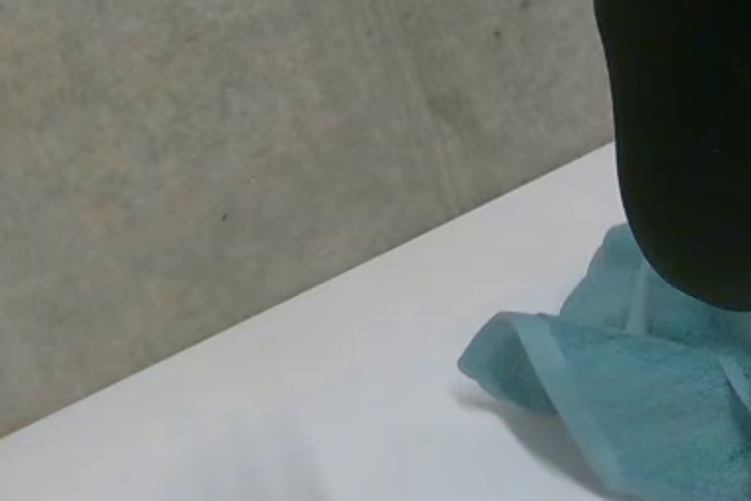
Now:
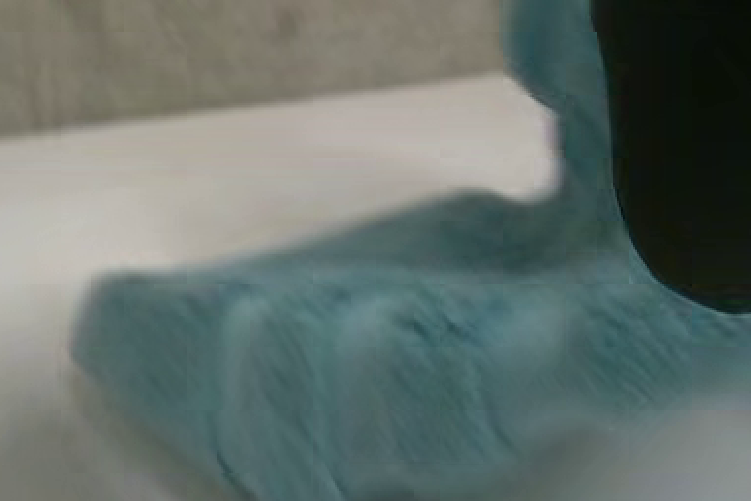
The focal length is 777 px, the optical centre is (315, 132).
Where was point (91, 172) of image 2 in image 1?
[516, 250]
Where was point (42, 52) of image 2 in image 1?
[438, 158]
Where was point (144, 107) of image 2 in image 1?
[522, 173]
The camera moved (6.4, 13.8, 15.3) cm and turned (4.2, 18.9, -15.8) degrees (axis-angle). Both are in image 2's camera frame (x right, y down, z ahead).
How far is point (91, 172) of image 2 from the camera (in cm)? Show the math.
Same point in image 1: (516, 250)
Lens distortion: small
Corrected for the turn = (516, 250) rotated by (-4.2, -18.9, 15.8) degrees = (212, 321)
Disparity in y = 321 - 172 = 149 px
Pixels from centre = 321 - 132 = 189 px
Depth = (focal length * move down - pixels from centre * move ahead) / disparity = (777 * 13.8 - 189 * 15.3) / 149 = (10722.6 - 2891.7) / 149 = 7830.9 / 149 = 52.6 cm
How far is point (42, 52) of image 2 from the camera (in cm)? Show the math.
Same point in image 1: (438, 158)
Lens distortion: small
Corrected for the turn = (438, 158) rotated by (-4.2, -18.9, 15.8) degrees = (163, 213)
Disparity in y = 213 - 52 = 161 px
Pixels from centre = 213 - 132 = 81 px
Depth = (focal length * move down - pixels from centre * move ahead) / disparity = (777 * 13.8 - 81 * 15.3) / 161 = (10722.6 - 1239.3) / 161 = 9483.3 / 161 = 58.9 cm
